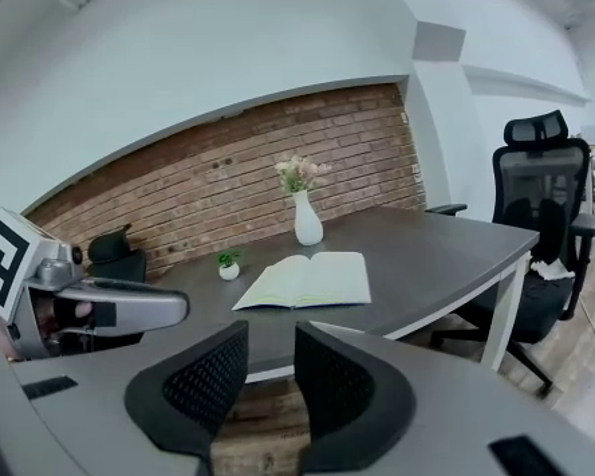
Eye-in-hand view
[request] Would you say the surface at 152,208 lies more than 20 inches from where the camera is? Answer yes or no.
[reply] yes
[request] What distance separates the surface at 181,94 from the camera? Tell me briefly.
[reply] Looks like 28 inches.
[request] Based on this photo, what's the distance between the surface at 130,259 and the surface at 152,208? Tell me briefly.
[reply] Somewhere around 12 inches.
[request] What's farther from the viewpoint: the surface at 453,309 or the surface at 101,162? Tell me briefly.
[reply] That would be the surface at 101,162.
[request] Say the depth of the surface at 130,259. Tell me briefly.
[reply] The camera is 30 inches from the surface at 130,259.
